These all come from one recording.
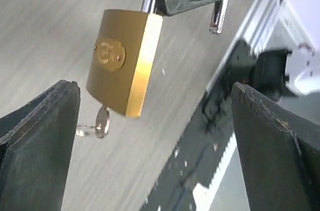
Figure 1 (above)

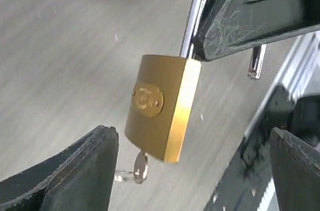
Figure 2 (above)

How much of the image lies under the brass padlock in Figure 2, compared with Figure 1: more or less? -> less
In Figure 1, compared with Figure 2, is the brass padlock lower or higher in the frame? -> higher
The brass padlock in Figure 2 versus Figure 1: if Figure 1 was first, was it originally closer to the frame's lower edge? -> no
